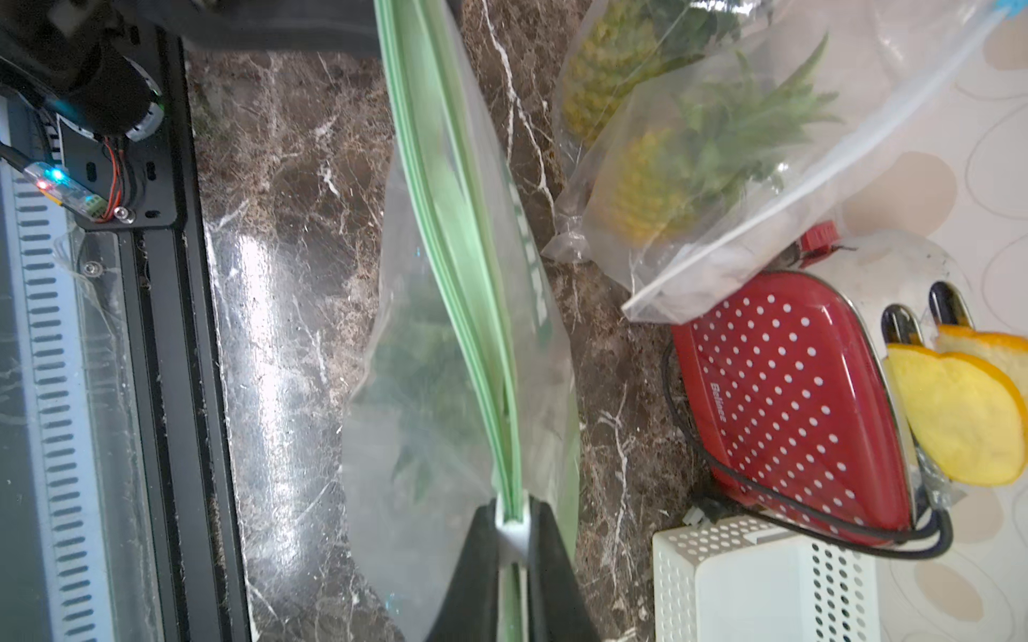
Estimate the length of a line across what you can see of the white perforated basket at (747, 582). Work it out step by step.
True size ≈ 26.4 cm
Opposite edges: (654, 579), (875, 579)
Size in the image = 875 − 654 = 221 px
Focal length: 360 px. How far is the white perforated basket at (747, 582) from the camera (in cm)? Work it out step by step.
Depth = focal length × true size / size in the image = 360 × 26.4 / 221 = 43.0 cm
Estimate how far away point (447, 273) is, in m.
0.082
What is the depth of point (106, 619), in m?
0.293
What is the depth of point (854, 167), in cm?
16.8
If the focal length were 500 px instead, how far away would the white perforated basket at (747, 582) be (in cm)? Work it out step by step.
Depth = focal length × true size / size in the image = 500 × 26.4 / 221 = 59.7 cm
